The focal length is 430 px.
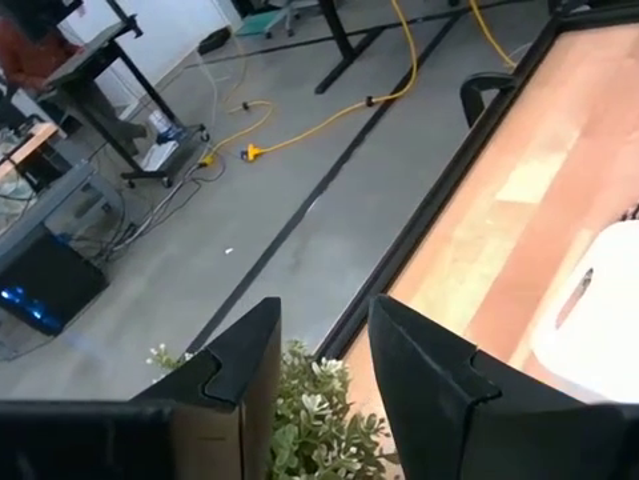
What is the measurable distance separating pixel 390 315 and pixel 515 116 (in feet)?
2.021

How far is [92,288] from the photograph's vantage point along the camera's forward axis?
2.793 m

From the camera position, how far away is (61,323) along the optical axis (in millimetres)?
2732

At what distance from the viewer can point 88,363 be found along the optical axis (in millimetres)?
2290

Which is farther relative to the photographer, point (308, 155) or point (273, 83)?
point (273, 83)

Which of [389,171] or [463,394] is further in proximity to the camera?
[389,171]

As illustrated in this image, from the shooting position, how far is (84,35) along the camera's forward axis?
136.30 inches

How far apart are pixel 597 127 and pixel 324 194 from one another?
185.4 centimetres

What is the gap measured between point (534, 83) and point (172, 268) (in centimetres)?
228.4

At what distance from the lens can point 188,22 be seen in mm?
4576

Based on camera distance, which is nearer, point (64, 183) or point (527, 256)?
point (527, 256)

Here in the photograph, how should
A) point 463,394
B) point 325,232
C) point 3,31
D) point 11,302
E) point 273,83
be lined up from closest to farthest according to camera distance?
point 463,394 → point 325,232 → point 11,302 → point 3,31 → point 273,83

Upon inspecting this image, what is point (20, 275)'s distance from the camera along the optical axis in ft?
8.288

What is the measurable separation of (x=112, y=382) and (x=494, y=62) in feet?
8.872

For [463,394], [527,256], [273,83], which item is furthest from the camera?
[273,83]

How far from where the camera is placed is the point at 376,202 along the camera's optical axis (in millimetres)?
2134

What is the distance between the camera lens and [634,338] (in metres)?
0.281

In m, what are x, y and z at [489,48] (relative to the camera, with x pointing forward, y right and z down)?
(2.630, 0.999, -1.132)

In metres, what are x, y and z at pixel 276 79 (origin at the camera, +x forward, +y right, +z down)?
(3.828, -0.393, -1.429)

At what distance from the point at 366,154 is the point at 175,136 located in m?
1.719

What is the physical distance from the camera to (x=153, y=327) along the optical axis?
7.384ft

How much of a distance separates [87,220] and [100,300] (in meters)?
1.092

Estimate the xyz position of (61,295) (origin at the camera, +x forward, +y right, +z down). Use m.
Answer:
(2.687, -1.695, 0.364)
